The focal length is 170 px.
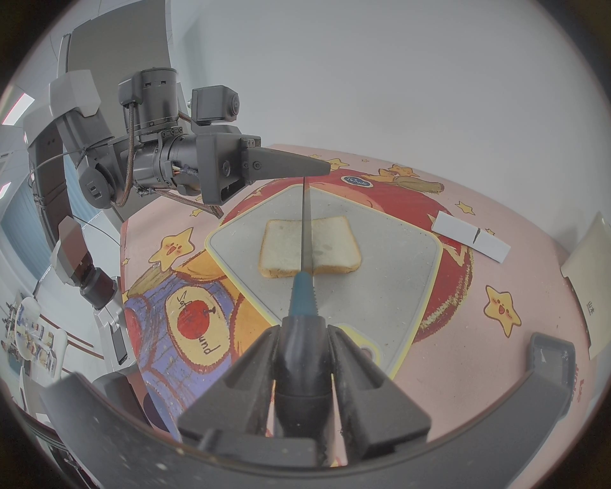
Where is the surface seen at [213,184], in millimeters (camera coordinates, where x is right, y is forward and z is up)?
(-63, 101, 41)

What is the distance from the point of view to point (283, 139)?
555 millimetres

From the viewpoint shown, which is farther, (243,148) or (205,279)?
(205,279)

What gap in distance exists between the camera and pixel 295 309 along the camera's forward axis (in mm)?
78

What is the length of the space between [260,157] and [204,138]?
0.156 feet

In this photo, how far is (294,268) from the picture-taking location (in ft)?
0.512

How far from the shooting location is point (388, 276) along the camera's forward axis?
15.0 centimetres

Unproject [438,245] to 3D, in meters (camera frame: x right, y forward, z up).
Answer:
(0.164, 0.169, -0.002)

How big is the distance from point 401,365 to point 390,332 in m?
0.027

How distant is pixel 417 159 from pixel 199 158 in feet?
1.493

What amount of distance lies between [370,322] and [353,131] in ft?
1.546

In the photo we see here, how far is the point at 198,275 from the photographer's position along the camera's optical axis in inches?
6.74

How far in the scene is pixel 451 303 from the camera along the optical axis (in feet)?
0.400

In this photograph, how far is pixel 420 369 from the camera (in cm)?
9.1

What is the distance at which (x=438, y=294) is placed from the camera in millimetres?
131

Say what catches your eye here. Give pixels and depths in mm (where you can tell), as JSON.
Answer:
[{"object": "knife", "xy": [306, 216]}, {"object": "folded white card", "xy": [470, 237]}, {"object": "grey cutting board", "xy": [395, 273], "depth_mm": 151}]

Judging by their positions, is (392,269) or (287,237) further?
(287,237)

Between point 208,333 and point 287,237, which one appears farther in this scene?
point 287,237
